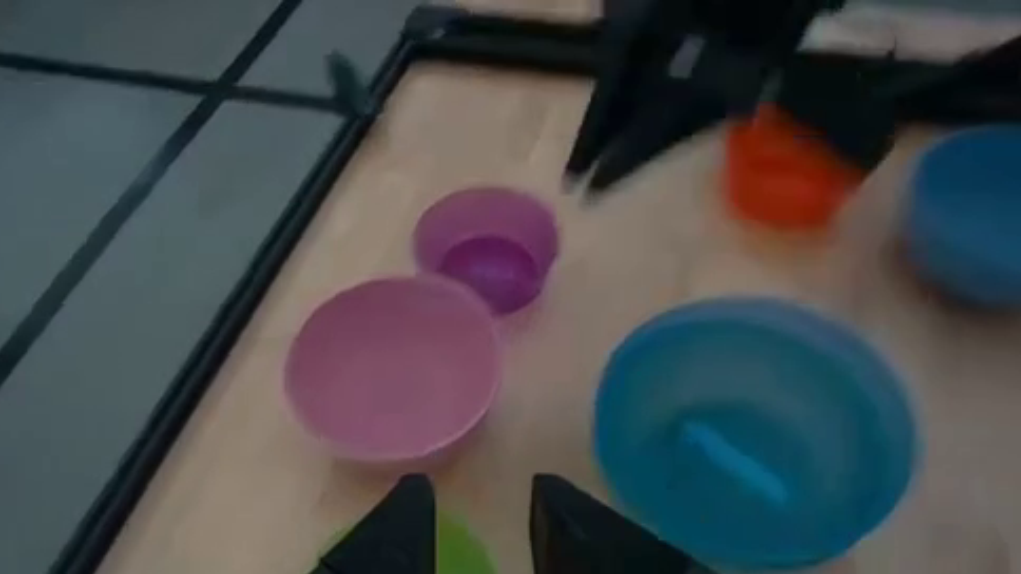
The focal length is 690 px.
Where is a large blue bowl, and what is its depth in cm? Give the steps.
Pixel: (752, 408)
Opposite edges: (755, 298), (755, 568)
Size in pixels = 568 - 298 = 270 px
Physical size ~ 16.8 cm
Depth = focal length * physical size / size in pixels = 690 * 16.8 / 270 = 42.9 cm
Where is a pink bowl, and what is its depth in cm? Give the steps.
Pixel: (395, 349)
Opposite edges: (285, 370), (501, 370)
Size in pixels = 501 - 285 = 216 px
Physical size ~ 14.7 cm
Depth = focal length * physical size / size in pixels = 690 * 14.7 / 216 = 47.0 cm
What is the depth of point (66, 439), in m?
1.42
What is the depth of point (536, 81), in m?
0.73
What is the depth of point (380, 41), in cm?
208.9
